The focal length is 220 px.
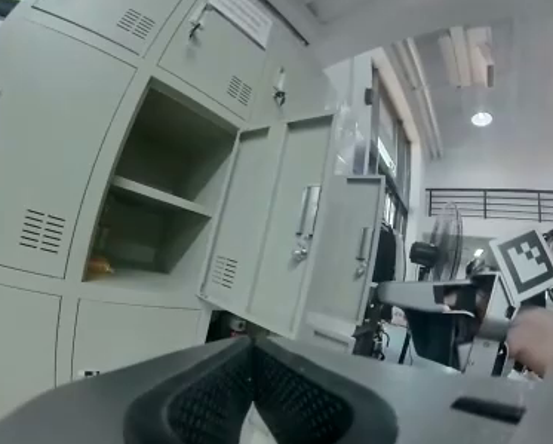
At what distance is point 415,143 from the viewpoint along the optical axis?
16.582ft

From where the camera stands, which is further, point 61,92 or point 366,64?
point 366,64

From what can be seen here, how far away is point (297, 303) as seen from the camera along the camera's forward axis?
359 mm

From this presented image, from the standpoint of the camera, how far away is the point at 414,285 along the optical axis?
0.213 metres

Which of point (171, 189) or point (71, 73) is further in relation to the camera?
point (171, 189)

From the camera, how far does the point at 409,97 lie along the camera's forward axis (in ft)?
13.023

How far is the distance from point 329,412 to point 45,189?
1.410ft

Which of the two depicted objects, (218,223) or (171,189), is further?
(171,189)

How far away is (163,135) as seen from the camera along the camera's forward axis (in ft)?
1.988

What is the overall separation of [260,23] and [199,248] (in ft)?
2.249

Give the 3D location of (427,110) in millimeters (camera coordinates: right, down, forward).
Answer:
(3342, -2428, 4230)

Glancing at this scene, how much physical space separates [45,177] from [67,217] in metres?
0.074

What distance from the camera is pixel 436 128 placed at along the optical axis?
4.615 m

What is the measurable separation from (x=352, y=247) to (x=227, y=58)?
1.948ft

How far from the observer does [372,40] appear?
1.207 m

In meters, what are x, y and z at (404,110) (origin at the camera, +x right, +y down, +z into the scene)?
(2.704, -2.327, 4.192)

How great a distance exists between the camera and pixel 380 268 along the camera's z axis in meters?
1.905

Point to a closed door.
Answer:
[17, 161]
